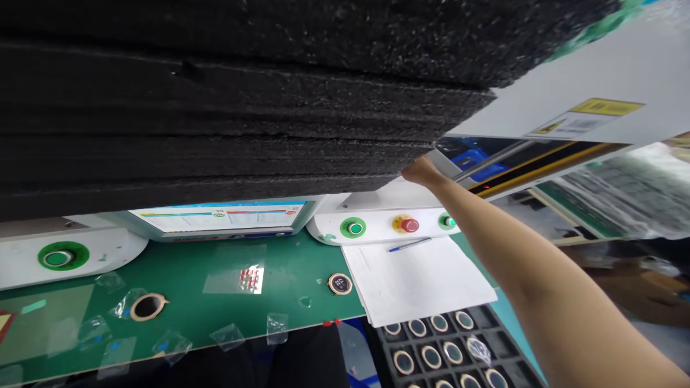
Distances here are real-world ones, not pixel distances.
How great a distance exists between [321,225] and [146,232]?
0.306m

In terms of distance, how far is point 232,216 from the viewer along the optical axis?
233 mm

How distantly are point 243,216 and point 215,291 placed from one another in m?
0.196

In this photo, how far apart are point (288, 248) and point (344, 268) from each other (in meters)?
0.130

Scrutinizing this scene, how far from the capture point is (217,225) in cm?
25.1

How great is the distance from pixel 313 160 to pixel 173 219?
24.4cm

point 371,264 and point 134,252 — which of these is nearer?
point 134,252

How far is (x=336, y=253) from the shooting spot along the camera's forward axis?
415mm

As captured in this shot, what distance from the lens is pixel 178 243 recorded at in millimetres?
281

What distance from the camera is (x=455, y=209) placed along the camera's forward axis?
348 mm

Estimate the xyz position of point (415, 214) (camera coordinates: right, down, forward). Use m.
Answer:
(0.160, 0.066, 0.515)

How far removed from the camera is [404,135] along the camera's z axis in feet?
0.412

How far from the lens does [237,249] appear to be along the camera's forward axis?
0.328 m

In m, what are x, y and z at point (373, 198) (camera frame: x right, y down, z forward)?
(0.057, 0.013, 0.440)

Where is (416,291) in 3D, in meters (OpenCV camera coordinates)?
(0.135, 0.264, 0.433)

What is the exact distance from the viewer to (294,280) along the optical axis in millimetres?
340

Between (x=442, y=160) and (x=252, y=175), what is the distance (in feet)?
1.981

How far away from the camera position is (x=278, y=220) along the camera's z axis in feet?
0.938

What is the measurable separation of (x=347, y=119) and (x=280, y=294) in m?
0.385
